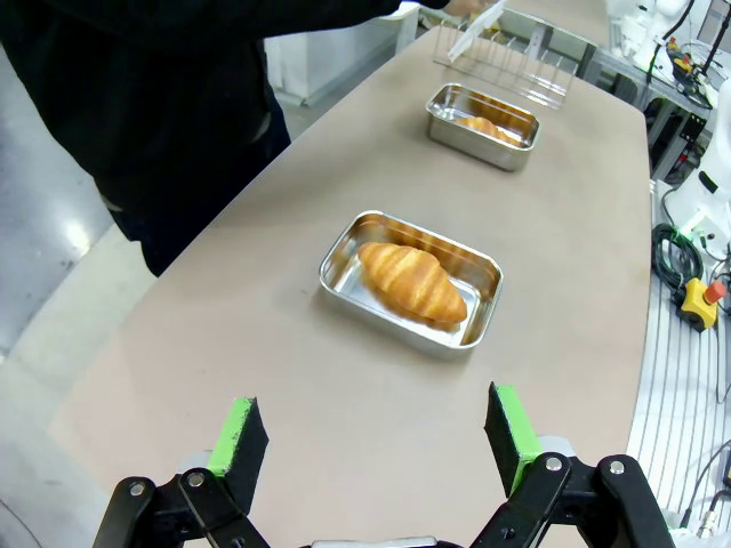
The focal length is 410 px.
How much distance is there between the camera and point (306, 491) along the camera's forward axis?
35.7 cm

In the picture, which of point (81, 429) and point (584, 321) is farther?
point (584, 321)

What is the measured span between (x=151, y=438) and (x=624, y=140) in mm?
979

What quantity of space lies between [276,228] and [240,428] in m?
0.433

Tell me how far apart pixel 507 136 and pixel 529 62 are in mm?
430

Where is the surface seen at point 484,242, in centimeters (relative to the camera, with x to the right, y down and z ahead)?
(16.1, -5.1, 54.2)

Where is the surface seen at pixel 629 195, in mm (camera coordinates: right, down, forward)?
(480, -153, 636)

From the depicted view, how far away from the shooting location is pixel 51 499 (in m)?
1.003

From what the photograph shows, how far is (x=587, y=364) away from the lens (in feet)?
1.481

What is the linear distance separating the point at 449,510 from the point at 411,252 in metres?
0.282

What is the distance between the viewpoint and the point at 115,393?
388mm

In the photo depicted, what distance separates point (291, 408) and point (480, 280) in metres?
0.259

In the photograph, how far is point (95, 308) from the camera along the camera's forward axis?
1.431 meters

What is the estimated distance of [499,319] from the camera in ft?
1.573

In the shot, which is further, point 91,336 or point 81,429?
point 91,336

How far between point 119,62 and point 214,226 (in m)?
0.248

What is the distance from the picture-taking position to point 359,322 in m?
0.462

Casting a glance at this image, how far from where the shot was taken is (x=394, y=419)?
1.326 feet

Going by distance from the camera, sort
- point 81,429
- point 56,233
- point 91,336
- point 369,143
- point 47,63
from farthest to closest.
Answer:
point 56,233 → point 91,336 → point 369,143 → point 81,429 → point 47,63

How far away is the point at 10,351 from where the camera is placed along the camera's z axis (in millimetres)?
1276

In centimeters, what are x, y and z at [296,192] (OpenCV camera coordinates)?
(-9.7, -12.3, 56.6)

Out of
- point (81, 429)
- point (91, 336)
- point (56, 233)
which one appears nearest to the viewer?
point (81, 429)

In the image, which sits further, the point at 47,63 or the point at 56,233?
the point at 56,233
